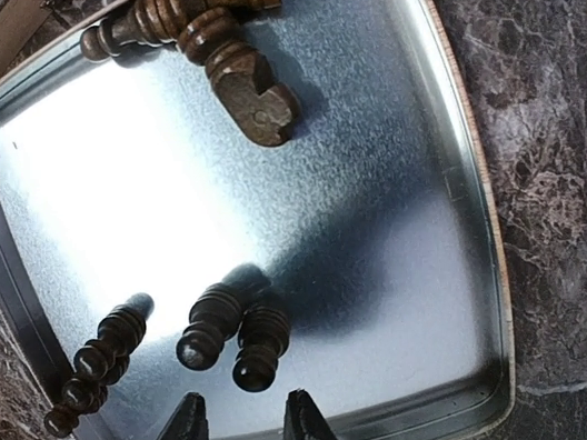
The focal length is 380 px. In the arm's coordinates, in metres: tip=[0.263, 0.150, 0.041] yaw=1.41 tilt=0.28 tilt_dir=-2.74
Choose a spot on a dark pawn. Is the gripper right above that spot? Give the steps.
Dark pawn: at (266, 330)
Spot straight below the gripper: (259, 352)
Gap right in the image: about 0.003 m
Gap up in the image: about 0.016 m
Image right, in the arm's axes = (cos(yaw), sin(yaw)) = (cos(1.41), sin(1.41)) = (0.160, 0.987)
Image up, in the arm's axes = (-sin(yaw), cos(yaw)) = (-0.987, 0.160)
Move = gap right * image right + gap up * image up = 0.003 * (0.160, 0.987) + 0.016 * (-0.987, 0.160) = (-0.015, 0.006) m
New position = tip + move = (0.263, 0.150) + (-0.015, 0.006) = (0.248, 0.156) m
Length of the move = sqrt((-0.015)^2 + 0.006^2) = 0.016 m
Lined up (within 0.02 m)? 0.016 < 0.02, so yes
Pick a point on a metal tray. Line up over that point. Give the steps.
Metal tray: at (107, 183)
Spot straight below the gripper: (259, 352)
Gap right in the image: about -0.050 m
Gap up in the image: about 0.056 m
Image right, in the arm's axes = (cos(yaw), sin(yaw)) = (cos(1.41), sin(1.41)) = (0.160, 0.987)
Image up, in the arm's axes = (-sin(yaw), cos(yaw)) = (-0.987, 0.160)
Move = gap right * image right + gap up * image up = -0.050 * (0.160, 0.987) + 0.056 * (-0.987, 0.160) = (-0.063, -0.040) m
New position = tip + move = (0.263, 0.150) + (-0.063, -0.040) = (0.200, 0.110) m
Length of the move = sqrt((-0.063)^2 + (-0.040)^2) = 0.075 m
Already lined up (within 0.02 m)? 0.075 >= 0.02, so no
